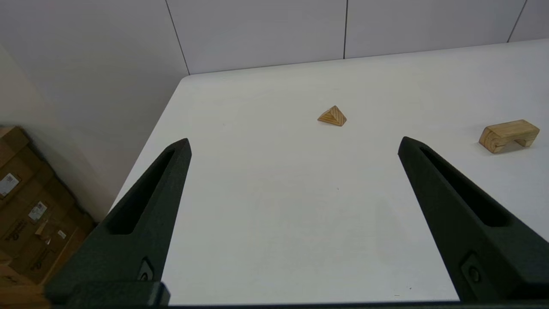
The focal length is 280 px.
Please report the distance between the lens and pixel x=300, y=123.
50.5 centimetres
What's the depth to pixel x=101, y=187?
103.8 centimetres
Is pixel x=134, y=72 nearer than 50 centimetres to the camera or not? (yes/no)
no
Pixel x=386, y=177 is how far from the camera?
38.9 centimetres
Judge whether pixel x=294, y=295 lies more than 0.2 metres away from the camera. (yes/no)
yes
